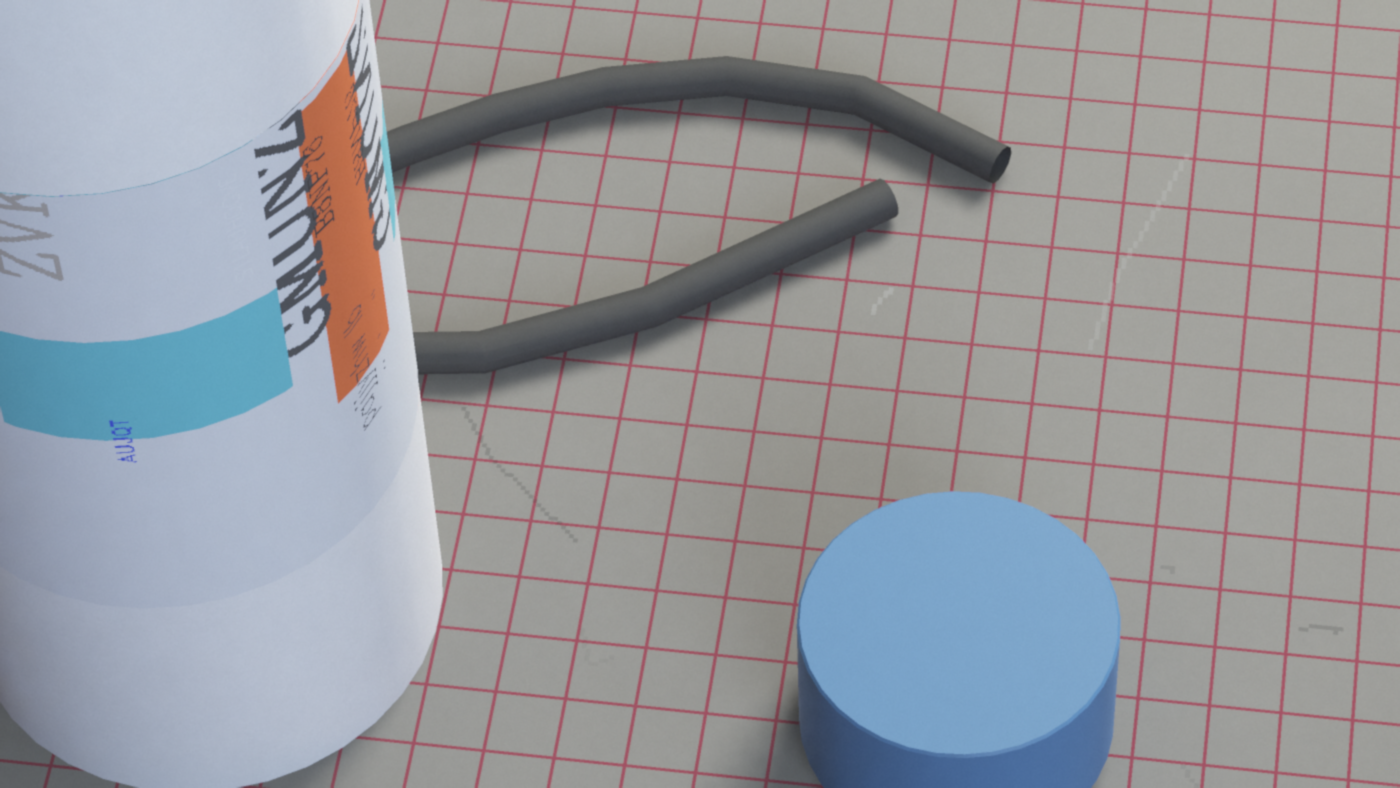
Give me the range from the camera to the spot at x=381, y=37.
Maybe 25.5 inches.

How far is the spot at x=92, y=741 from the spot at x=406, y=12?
Looks like 5.2 inches.

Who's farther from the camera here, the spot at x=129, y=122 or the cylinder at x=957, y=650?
The cylinder at x=957, y=650, by depth.

